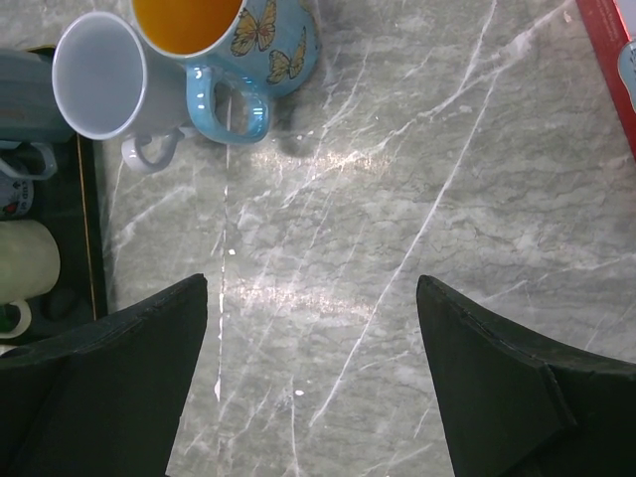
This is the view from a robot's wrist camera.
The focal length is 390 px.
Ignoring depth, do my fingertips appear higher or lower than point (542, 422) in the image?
Higher
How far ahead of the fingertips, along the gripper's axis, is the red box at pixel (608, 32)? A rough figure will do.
16 cm
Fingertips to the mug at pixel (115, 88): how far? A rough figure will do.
26 cm
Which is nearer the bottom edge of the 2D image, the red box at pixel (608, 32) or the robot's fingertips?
The robot's fingertips
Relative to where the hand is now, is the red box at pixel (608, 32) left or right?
Right
